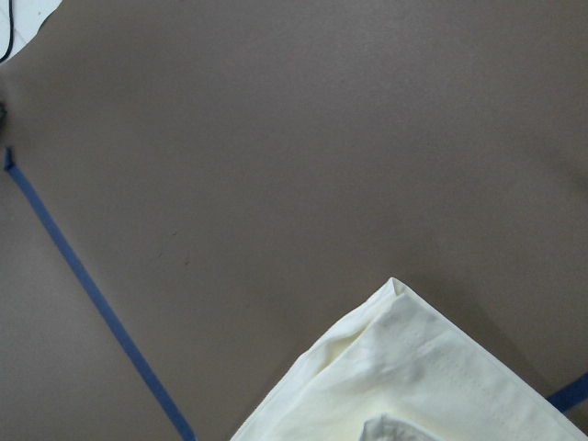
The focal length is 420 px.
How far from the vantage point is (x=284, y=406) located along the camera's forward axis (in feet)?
0.822

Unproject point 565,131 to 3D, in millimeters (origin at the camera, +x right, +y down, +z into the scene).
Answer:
(134, -43, 210)

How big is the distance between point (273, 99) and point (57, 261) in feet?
0.658

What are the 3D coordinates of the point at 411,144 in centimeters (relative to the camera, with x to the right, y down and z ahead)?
(6.4, -4.1, 23.4)

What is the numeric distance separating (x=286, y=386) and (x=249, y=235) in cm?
9.3

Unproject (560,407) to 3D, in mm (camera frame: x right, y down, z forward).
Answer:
(132, 93, 209)

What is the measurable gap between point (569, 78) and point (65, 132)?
0.321 meters

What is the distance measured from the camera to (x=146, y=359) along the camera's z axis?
289 mm

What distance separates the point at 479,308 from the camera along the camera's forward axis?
8.74 inches

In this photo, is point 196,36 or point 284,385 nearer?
point 284,385

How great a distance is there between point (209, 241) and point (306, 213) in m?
0.068

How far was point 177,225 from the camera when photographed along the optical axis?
0.923 ft

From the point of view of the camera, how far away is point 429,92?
23.1 centimetres

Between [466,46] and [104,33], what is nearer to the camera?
[466,46]

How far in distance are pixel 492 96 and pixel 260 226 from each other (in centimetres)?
14.8

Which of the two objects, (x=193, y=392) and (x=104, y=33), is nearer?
(x=193, y=392)

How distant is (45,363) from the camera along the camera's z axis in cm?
31.8

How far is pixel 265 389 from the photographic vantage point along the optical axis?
0.260 meters

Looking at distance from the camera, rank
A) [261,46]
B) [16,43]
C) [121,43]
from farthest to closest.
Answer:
[16,43], [121,43], [261,46]

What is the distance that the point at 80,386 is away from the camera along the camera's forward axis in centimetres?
30.7

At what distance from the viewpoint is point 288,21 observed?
25.7 centimetres

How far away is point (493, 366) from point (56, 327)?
0.966ft

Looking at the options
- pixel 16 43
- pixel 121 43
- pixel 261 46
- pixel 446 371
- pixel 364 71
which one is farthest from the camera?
pixel 16 43
